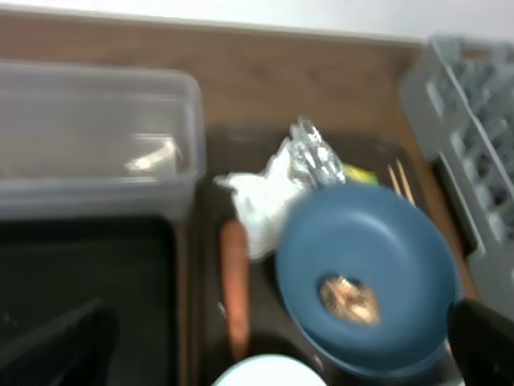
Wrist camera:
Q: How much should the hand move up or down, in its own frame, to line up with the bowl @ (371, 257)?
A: It's 7.0 inches down in the gripper's frame.
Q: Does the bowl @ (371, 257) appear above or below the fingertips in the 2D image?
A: The bowl @ (371, 257) appears above the fingertips in the 2D image.
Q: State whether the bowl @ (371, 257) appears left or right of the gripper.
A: Right, that's it.
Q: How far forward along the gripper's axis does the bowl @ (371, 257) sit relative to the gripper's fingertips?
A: 10.5 inches more.
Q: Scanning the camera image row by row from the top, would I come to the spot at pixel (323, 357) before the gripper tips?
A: No.
